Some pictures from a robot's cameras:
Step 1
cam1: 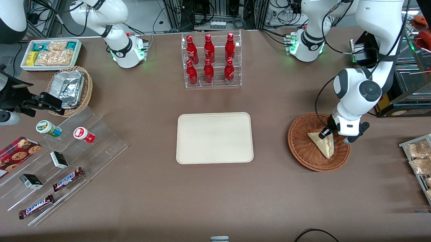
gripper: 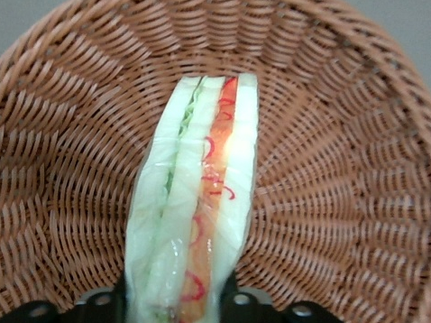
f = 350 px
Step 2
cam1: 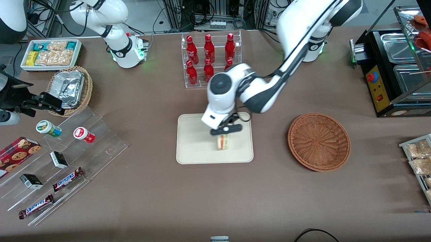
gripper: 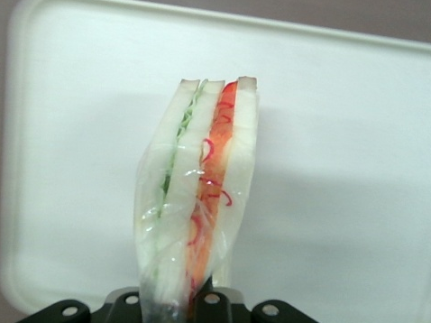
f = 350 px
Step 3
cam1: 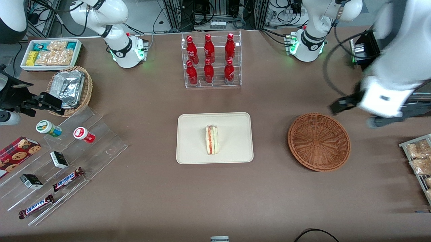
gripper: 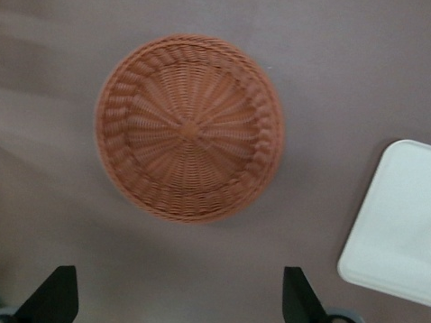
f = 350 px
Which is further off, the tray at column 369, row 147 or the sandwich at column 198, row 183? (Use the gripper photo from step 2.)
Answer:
The tray
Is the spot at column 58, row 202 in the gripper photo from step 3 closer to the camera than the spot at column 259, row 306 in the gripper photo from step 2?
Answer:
No
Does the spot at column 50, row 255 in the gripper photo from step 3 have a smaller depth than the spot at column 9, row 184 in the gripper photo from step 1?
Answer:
No
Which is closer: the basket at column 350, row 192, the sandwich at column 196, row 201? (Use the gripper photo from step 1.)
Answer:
The sandwich
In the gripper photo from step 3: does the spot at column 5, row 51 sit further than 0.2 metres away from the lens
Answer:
Yes
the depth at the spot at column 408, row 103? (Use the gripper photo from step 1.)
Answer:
0.196 metres
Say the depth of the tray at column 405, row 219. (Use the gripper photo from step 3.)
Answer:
0.593 metres
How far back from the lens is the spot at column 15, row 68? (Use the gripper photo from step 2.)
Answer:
0.275 metres
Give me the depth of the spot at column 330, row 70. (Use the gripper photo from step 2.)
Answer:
0.277 metres
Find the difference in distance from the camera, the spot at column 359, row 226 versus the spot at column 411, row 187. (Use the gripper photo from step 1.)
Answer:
0.033 metres
